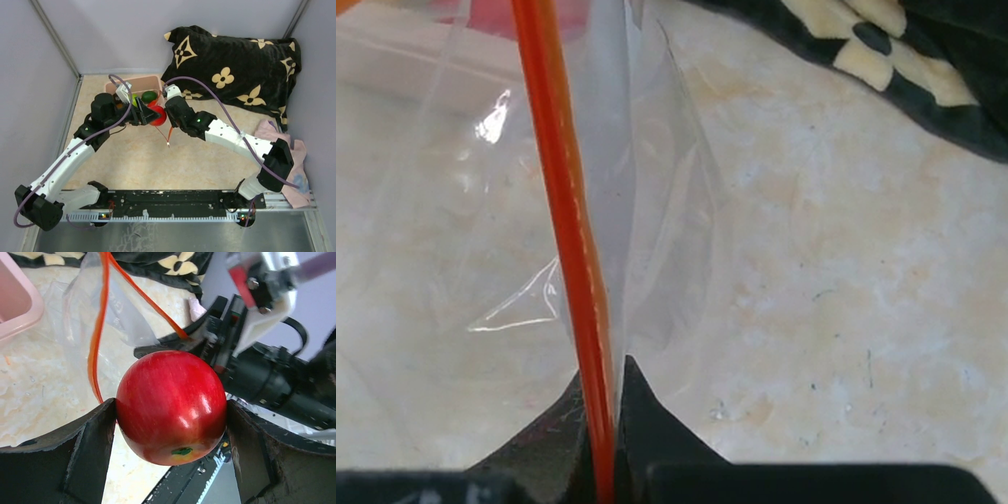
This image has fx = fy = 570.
<question>Which one is more in the foreground, point <851, 179> or point <352, 149>?
A) point <851, 179>
B) point <352, 149></question>
<answer>B) point <352, 149></answer>
<question>Which one is more in the foreground, point <985, 266> or point <352, 410>?
A) point <352, 410>
B) point <985, 266></question>
<answer>A) point <352, 410></answer>
<question>What's the as-the-crow-flies distance from point <761, 161> to point <352, 149>?
A) 49.5 centimeters
B) 25.1 centimeters</question>
<answer>B) 25.1 centimeters</answer>
